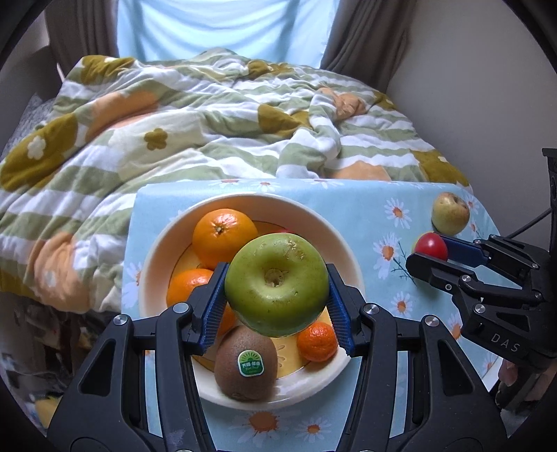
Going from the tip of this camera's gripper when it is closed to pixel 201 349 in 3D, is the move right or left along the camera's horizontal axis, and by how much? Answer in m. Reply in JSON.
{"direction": "left", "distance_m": 0.027}

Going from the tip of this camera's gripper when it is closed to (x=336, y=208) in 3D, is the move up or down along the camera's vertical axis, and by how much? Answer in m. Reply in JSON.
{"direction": "up", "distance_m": 0.040}

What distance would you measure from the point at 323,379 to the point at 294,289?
118mm

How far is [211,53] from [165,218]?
40.89 inches

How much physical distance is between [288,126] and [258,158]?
15.0cm

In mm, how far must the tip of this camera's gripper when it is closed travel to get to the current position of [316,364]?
108

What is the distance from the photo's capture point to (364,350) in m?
0.060

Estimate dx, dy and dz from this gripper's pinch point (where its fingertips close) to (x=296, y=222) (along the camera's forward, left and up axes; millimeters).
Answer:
(90, -19, 25)

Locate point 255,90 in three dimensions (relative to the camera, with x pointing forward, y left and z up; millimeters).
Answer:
(758, 86, 487)

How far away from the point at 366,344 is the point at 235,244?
124 mm

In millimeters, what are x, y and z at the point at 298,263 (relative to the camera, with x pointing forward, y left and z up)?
(90, -9, -22)

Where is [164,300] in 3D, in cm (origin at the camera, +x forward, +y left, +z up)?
(16.2, 10.1, -8.0)

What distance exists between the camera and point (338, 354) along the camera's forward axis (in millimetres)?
150

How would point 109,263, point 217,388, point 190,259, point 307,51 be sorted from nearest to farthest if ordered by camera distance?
point 217,388 → point 190,259 → point 109,263 → point 307,51

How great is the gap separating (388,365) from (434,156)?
0.803m

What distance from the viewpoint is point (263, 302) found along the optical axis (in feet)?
0.260

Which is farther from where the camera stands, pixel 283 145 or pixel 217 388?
pixel 283 145

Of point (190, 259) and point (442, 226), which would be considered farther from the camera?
point (442, 226)

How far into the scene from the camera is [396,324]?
6.8cm

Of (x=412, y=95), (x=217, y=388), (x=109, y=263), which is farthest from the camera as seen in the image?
(x=412, y=95)

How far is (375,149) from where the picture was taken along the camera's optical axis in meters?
0.655

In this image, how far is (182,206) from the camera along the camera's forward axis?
0.233 meters

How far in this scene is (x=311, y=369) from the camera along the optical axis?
0.489 ft

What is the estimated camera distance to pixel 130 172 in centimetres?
44.4

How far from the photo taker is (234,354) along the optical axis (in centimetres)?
12.7

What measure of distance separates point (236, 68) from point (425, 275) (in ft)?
3.206
